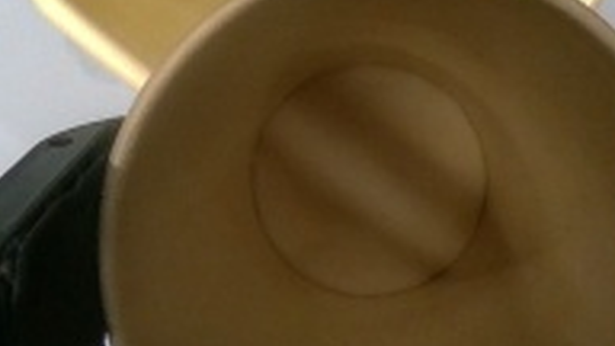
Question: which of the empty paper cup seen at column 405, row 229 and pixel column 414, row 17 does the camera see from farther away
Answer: That would be the empty paper cup seen at column 405, row 229.

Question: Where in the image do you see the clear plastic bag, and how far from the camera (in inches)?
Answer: I don't see the clear plastic bag anywhere in the frame.

